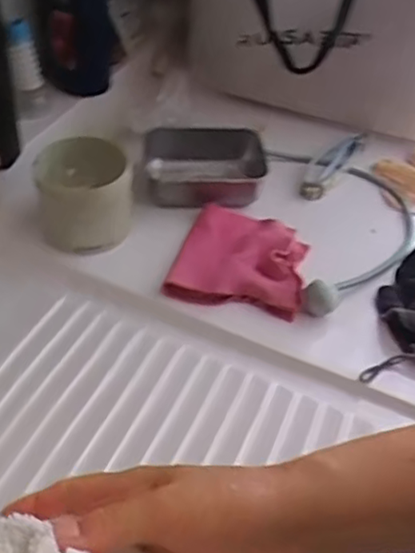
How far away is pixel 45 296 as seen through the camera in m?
0.61

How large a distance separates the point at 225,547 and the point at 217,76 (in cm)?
68.7

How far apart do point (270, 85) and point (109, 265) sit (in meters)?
0.35

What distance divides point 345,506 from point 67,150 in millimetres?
465

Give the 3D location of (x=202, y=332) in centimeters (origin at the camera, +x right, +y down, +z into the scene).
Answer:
(-0.5, 5.0, 57.9)

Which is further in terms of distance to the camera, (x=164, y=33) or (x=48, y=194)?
(x=164, y=33)

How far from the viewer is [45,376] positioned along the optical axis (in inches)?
23.35

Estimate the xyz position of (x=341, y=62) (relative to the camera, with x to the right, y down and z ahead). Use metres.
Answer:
(0.171, -0.273, 0.794)

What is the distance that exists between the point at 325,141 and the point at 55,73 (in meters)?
0.37

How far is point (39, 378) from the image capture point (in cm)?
59.3

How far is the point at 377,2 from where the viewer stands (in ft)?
2.81

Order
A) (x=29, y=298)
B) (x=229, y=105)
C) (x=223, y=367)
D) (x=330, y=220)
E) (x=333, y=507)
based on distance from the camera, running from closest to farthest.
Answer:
(x=333, y=507), (x=223, y=367), (x=29, y=298), (x=330, y=220), (x=229, y=105)

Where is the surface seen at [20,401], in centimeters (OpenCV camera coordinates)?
(-17.4, 11.6, 58.6)

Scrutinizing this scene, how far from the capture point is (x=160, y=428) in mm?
571

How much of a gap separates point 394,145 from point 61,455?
545 mm

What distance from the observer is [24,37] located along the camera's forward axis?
721 mm

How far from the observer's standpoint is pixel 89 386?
1.948 ft

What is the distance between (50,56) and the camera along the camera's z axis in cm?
73.7

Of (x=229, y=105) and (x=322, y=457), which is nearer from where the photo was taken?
(x=322, y=457)

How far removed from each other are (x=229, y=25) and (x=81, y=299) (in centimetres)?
38.8

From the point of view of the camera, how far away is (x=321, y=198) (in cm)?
71.7

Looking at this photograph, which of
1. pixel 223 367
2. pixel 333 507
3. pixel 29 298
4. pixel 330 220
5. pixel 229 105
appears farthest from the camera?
pixel 229 105

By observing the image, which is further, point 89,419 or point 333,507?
point 89,419
